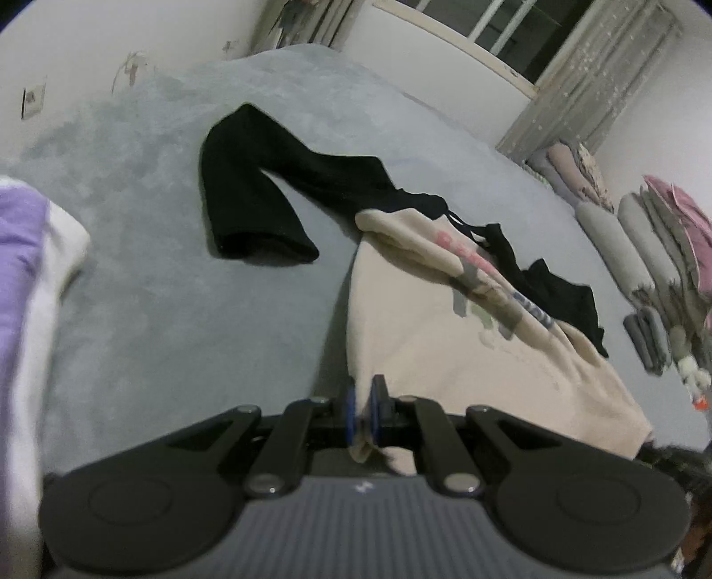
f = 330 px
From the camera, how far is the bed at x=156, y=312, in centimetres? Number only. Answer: 16.4
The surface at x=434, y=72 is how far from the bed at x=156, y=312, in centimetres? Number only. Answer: 258.3
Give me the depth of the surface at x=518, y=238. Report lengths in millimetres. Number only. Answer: 595
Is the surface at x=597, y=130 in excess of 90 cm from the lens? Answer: yes
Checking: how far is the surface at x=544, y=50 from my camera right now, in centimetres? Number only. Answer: 182.4
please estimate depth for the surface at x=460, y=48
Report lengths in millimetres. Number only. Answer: 1823
